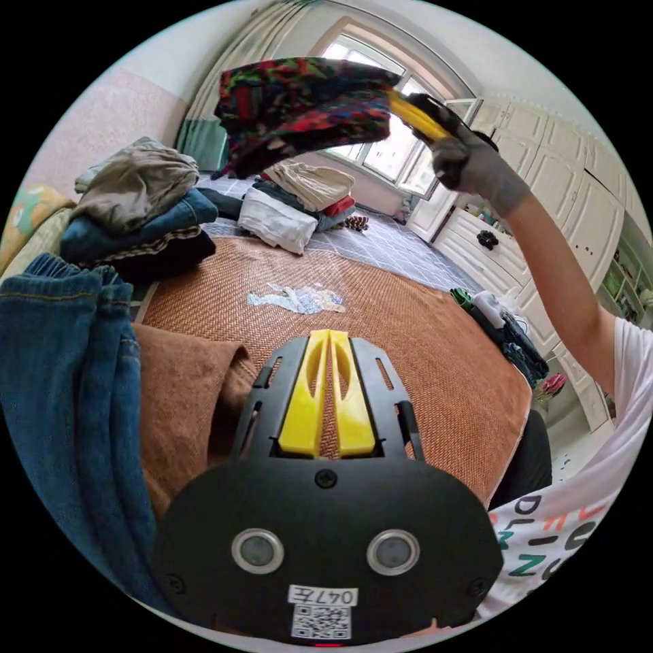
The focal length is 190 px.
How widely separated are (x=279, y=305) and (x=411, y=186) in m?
3.817

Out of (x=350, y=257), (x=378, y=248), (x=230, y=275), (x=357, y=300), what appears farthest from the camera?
(x=378, y=248)

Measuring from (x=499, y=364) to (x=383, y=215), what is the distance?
3148mm

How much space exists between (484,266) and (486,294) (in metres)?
1.204

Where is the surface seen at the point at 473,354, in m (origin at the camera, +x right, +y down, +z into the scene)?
(0.685, 0.108, 0.747)

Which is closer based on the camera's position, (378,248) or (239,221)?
(239,221)

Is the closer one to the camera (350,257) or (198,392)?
(198,392)

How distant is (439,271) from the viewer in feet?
6.027

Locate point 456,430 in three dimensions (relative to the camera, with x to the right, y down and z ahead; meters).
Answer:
(0.314, 0.242, 0.369)

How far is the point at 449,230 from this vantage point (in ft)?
7.710

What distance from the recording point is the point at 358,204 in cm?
272.0

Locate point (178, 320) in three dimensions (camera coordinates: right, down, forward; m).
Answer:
(-0.275, -0.022, 0.286)

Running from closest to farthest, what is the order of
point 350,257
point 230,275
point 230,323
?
point 230,323 < point 230,275 < point 350,257

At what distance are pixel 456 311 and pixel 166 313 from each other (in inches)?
56.26

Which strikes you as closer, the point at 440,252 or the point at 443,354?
the point at 443,354

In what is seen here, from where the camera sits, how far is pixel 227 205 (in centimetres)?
69.8

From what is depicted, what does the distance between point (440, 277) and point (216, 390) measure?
199.5 centimetres

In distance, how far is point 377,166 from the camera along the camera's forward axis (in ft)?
8.688

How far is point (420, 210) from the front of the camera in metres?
2.703

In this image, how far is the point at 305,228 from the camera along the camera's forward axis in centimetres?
70.0

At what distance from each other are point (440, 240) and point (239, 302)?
3.202 metres

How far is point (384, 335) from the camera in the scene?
1.723ft

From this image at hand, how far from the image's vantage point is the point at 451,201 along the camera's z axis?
2144 mm
